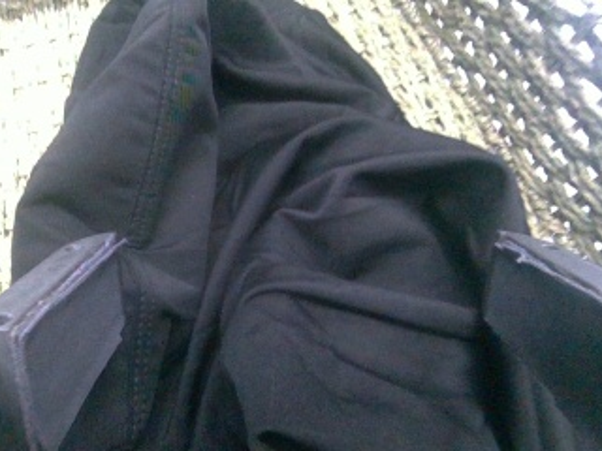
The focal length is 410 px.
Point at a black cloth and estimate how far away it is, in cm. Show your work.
Position in the image: (309, 217)
Endpoints: (15, 225), (523, 225)
Size in the image = 523 − 15 = 508 px
Real size ≈ 13.8 cm
Depth = focal length × real size / size in the image = 410 × 13.8 / 508 = 11.1 cm
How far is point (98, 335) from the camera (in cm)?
8.0
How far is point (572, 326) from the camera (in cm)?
7.0
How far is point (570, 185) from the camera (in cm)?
15.5
